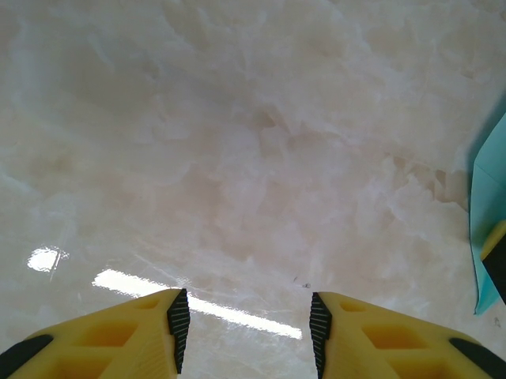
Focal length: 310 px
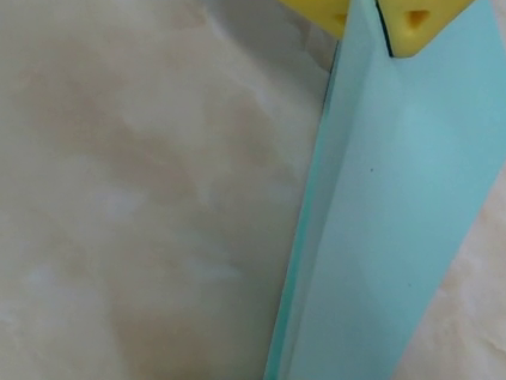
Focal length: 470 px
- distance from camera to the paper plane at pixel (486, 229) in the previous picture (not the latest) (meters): 0.234
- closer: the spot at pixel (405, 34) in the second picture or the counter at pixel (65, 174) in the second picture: spot at pixel (405, 34) in the second picture
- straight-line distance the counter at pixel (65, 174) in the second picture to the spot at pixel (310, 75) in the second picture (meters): 0.084
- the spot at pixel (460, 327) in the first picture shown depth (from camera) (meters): 0.246
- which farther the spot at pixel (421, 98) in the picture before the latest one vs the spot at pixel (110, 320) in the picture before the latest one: spot at pixel (421, 98) in the picture before the latest one
